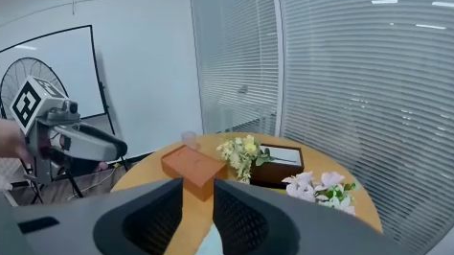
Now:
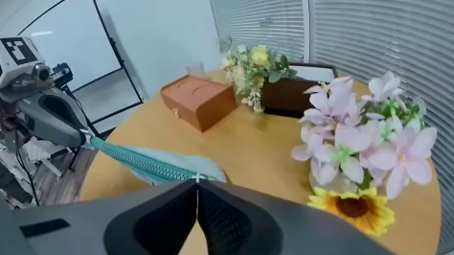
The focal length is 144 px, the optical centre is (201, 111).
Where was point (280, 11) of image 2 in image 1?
[258, 90]
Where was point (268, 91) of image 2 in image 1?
[254, 170]
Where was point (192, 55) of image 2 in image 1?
[174, 109]
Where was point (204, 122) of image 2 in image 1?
[206, 194]
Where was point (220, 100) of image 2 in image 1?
[217, 175]
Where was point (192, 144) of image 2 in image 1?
[196, 211]
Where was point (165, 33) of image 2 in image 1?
[152, 86]
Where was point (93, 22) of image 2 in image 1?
[87, 63]
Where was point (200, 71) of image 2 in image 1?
[193, 141]
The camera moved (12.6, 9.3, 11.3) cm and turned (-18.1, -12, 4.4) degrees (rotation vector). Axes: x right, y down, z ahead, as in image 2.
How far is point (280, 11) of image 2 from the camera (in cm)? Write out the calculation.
In image 1: (258, 90)
Lens distortion: too large to triangulate
Depth by eye ≈ 66.8 cm
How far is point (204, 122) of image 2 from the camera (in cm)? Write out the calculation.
In image 1: (206, 194)
Lens distortion: too large to triangulate
Depth by eye ≈ 39.6 cm
